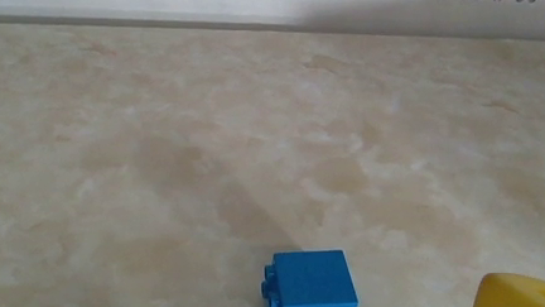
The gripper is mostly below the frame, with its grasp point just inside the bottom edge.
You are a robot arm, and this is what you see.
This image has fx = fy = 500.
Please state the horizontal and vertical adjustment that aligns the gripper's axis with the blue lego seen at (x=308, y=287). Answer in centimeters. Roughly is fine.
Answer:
Right 4 cm; down 12 cm
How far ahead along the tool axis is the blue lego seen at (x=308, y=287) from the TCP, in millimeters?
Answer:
Around 119 mm
